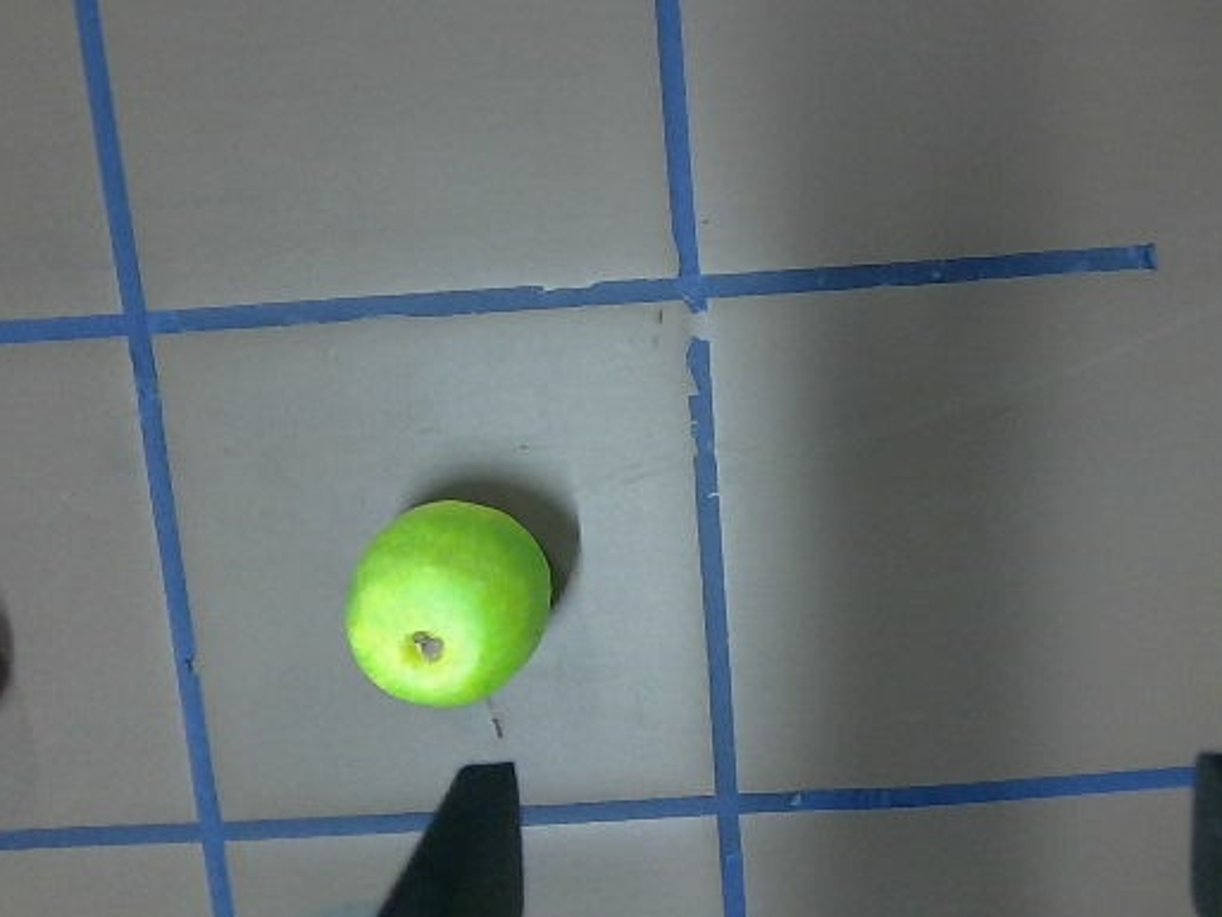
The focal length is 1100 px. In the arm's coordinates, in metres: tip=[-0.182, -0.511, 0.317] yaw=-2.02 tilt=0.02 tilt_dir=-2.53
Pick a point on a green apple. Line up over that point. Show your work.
Green apple: pixel (449, 603)
Going straight down, the gripper lands at: (785, 427)
Gap right in the image ≈ -0.131 m
Gap up in the image ≈ -0.054 m
Image right, in the arm's axes = (cos(yaw), sin(yaw)) = (cos(-2.02), sin(-2.02)) = (-0.434, -0.901)
Image up, in the arm's axes = (-sin(yaw), cos(yaw)) = (0.901, -0.434)
Move = gap right × image right + gap up × image up = -0.131 × (-0.434, -0.901) + (-0.054) × (0.901, -0.434) = (0.008, 0.141) m
Goal = tip + move = (-0.182, -0.511) + (0.008, 0.141) = (-0.174, -0.370) m
Distance to move = √(0.008² + 0.141²) = 0.141 m
Lined up before moving (within 0.02 m)? 0.141 ≥ 0.02, so no
